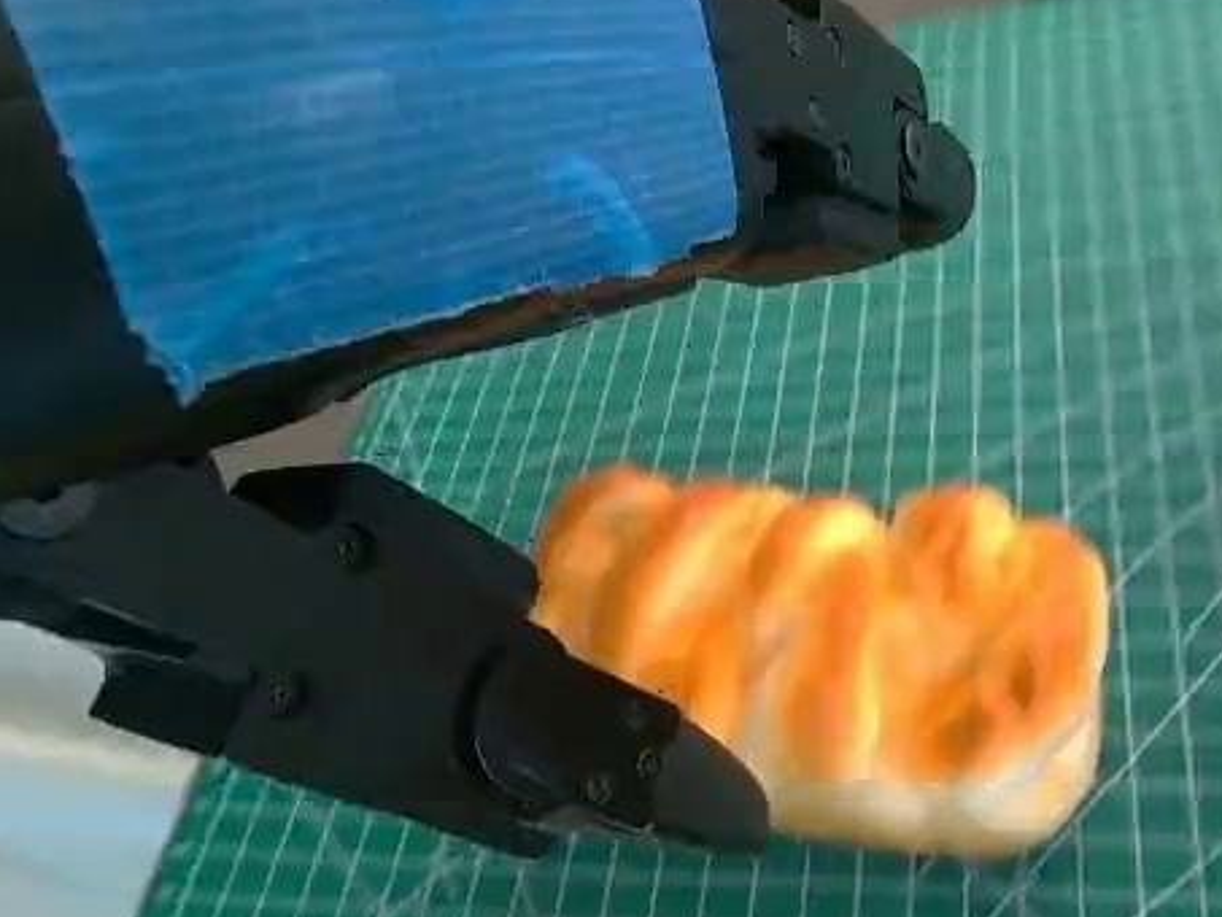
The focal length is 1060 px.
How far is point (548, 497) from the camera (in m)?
0.27
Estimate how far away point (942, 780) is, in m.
0.17
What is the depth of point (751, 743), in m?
0.18
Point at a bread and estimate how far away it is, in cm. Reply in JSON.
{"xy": [902, 670], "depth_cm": 18.0}
